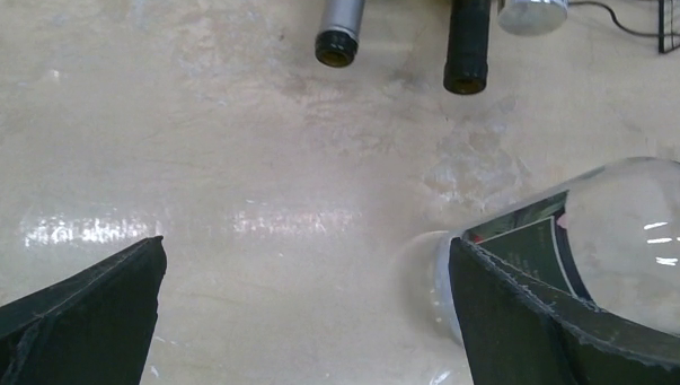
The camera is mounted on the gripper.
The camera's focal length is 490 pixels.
Input: Could you estimate how far point (159, 327) is from the camera?
Output: The camera is 31.6 centimetres from point (159, 327).
Input: Point (170, 261) or point (440, 174): which one is farther away from the camera?
Output: Point (440, 174) is farther.
Input: Which object has the greater depth, point (496, 356) or point (418, 112)?
Output: It's point (418, 112).
Input: Less than 50 centimetres between the lens and point (223, 71)? Answer yes or no.
Output: yes
Input: Work out how far point (554, 90) is from the camera's viewpoint.
Output: Its depth is about 42.6 centimetres.
